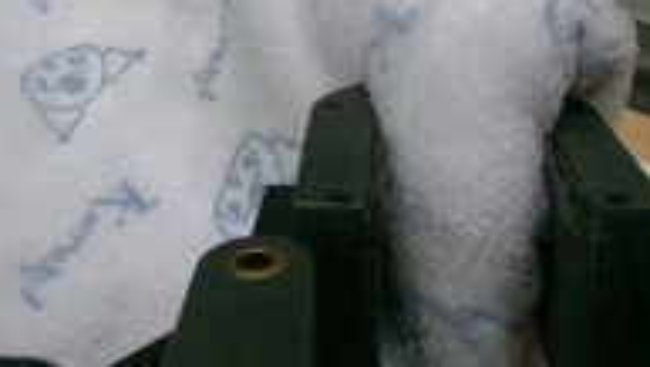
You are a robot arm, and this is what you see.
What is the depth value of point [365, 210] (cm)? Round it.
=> 8 centimetres
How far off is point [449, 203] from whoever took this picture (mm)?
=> 89 millimetres
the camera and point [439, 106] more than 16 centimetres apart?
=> nope
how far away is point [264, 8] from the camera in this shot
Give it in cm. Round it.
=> 13 centimetres
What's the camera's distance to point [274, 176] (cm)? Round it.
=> 12 centimetres
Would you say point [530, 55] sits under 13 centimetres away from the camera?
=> yep
